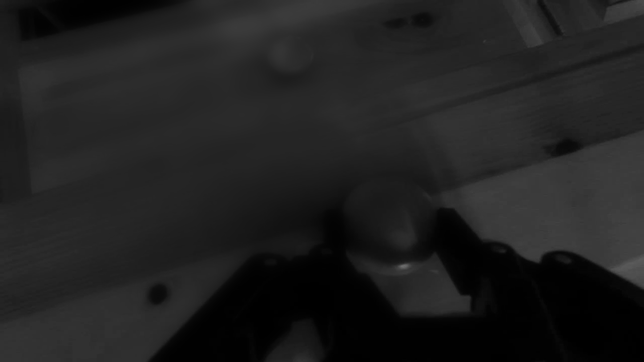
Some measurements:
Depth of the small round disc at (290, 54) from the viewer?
35.6 centimetres

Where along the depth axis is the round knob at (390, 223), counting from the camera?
16.0 centimetres

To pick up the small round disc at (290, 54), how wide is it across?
4.1 centimetres

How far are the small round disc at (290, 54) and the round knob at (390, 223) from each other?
24.9 centimetres

